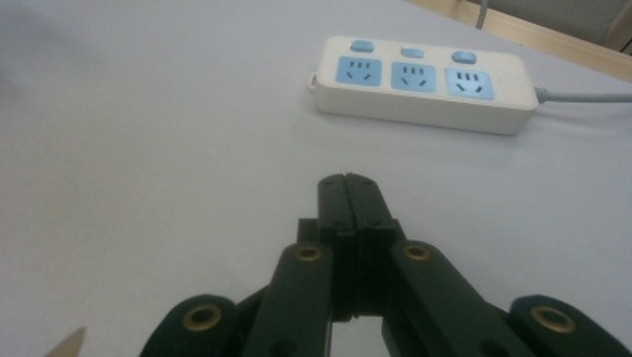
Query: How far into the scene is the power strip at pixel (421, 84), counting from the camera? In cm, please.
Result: 24.3 centimeters
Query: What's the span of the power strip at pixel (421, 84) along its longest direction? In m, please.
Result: 0.163 meters
